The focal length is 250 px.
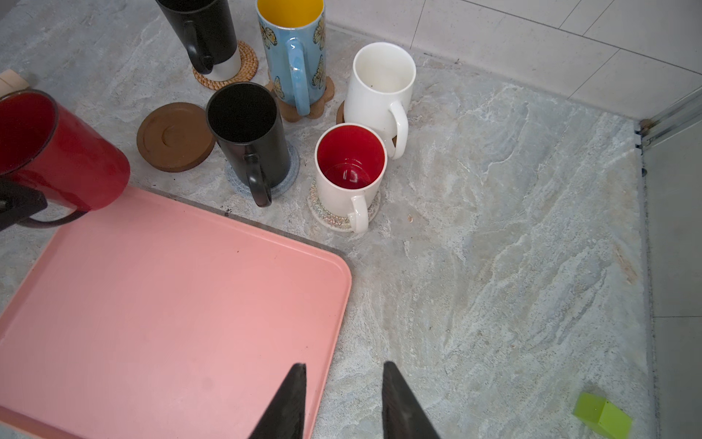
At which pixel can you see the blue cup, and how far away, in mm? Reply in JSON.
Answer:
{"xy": [293, 49], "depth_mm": 306}

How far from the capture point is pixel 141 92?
0.401 meters

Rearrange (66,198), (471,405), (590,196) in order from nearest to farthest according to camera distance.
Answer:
(66,198), (471,405), (590,196)

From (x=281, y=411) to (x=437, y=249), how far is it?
32.2cm

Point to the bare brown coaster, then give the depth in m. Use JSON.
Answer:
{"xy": [174, 136], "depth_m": 0.370}

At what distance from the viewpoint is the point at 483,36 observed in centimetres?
46.6

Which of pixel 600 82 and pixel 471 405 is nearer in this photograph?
pixel 471 405

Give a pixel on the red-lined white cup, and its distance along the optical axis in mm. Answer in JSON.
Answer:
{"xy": [349, 171], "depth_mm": 365}

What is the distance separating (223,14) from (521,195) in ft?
1.616

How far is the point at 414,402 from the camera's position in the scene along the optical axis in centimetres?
7.0

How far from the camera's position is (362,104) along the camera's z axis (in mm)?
337

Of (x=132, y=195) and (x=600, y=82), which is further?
(x=600, y=82)

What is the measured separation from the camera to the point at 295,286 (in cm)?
31.5

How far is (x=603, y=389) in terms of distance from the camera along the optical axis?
31.4 cm

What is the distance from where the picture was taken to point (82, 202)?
0.253 m

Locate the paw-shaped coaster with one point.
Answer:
(286,113)

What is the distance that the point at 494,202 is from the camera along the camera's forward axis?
0.391 meters

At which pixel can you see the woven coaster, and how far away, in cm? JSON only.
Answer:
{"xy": [247, 72], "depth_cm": 42.8}

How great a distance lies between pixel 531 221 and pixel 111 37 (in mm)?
753

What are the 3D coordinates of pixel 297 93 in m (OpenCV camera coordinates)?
(-0.071, -0.151, 0.328)

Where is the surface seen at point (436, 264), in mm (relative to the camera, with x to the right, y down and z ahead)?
(118, 60, 348)

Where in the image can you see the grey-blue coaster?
[235,178]

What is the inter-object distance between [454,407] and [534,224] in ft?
0.882
